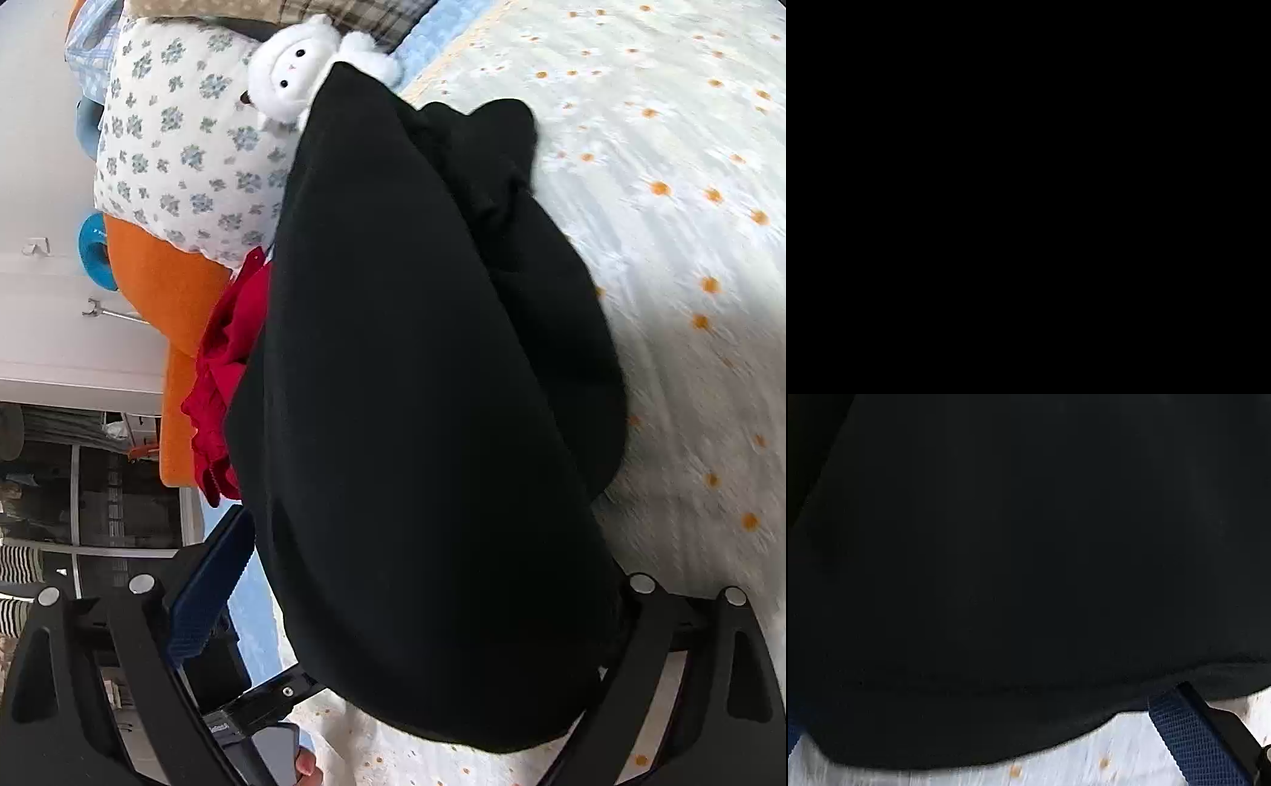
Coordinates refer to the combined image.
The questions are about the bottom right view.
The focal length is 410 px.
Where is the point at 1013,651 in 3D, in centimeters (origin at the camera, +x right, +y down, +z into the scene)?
(-0.3, 1.2, 7.7)

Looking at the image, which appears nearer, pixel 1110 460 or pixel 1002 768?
pixel 1110 460

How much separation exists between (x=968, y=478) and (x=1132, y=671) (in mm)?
50

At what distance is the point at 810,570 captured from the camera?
0.244 ft

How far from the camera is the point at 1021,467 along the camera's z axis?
0.247 ft

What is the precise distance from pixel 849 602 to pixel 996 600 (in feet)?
0.09

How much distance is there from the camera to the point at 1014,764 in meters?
0.13

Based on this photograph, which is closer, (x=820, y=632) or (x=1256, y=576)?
(x=820, y=632)

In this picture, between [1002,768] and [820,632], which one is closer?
[820,632]

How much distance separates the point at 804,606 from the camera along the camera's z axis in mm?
74

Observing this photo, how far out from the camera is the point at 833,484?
7.4 cm

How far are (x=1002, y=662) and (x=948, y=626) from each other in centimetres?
1.2

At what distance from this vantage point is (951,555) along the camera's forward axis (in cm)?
7.4

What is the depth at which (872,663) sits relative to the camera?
7.4cm

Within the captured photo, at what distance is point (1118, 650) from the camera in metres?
0.08

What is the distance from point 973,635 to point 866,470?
3.7cm

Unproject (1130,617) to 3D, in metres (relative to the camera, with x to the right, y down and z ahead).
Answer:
(0.021, 0.006, 0.082)
